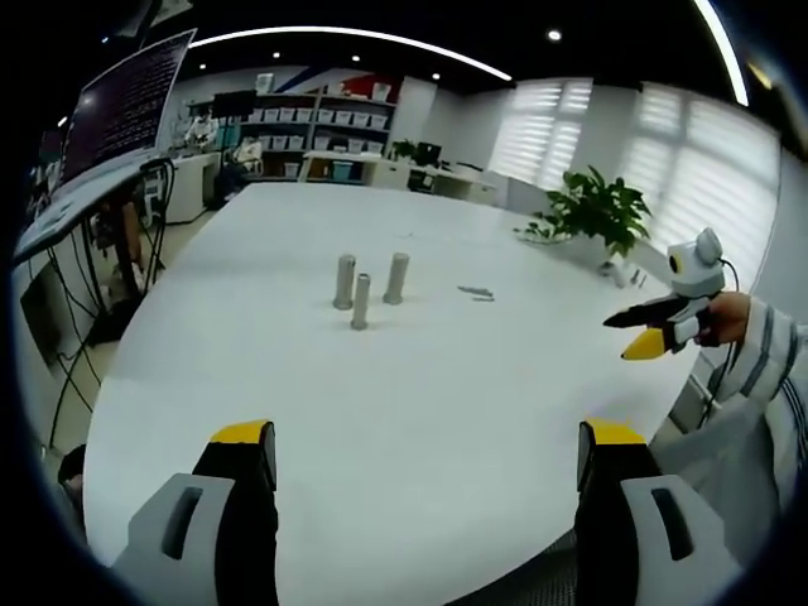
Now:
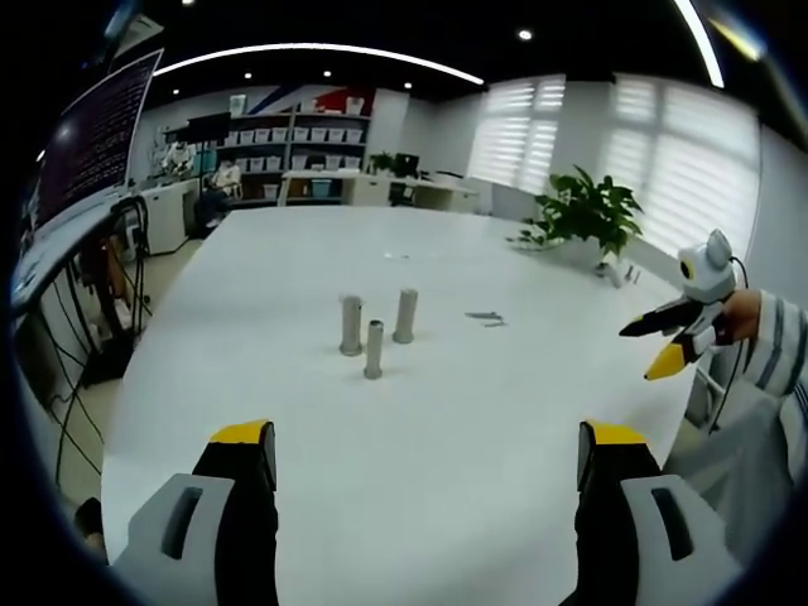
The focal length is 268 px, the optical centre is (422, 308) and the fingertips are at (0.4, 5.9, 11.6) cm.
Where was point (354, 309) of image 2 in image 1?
[348, 267]
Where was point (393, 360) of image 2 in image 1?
[379, 315]
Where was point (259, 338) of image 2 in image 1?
[261, 290]
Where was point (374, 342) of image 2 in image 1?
[361, 294]
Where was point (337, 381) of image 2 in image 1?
[325, 330]
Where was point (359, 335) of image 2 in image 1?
[351, 291]
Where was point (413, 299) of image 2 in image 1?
[404, 264]
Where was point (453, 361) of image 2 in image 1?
[437, 324]
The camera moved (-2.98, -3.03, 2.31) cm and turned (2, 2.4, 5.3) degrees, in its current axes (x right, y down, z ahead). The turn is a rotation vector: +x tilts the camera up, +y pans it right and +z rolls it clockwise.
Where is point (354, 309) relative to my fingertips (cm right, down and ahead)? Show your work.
In image 1: (348, 267)
Lens distortion: too large to triangulate
Estimated depth ≈ 26.4 cm
Right of the camera ≈ -6.9 cm
Down from the camera ≈ 0.2 cm
Offset = (right, down, depth) - fingertips = (-6.9, 0.2, 26.4) - (0.4, 5.9, 11.6) = (-7.3, -5.7, 14.8) cm
Between the fingers? no
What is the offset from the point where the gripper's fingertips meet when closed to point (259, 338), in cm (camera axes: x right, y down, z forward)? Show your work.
In image 1: (261, 290)
Lens distortion: too large to triangulate
Estimated depth ≈ 27.4 cm
Right of the camera ≈ -19.4 cm
Down from the camera ≈ 3.6 cm
Offset = (right, down, depth) - fingertips = (-19.4, 3.6, 27.4) - (0.4, 5.9, 11.6) = (-19.8, -2.3, 15.8) cm
Between the fingers? no
